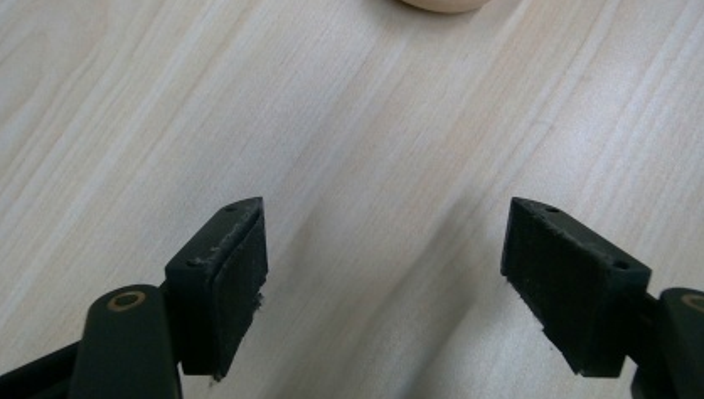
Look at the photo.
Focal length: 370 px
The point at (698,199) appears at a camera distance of 11.8 centimetres.
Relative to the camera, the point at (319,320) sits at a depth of 11.9 centimetres.
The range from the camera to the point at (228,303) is 7.1 centimetres.
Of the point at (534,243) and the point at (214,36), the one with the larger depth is the point at (214,36).
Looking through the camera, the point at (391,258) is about 12.0 centimetres away.
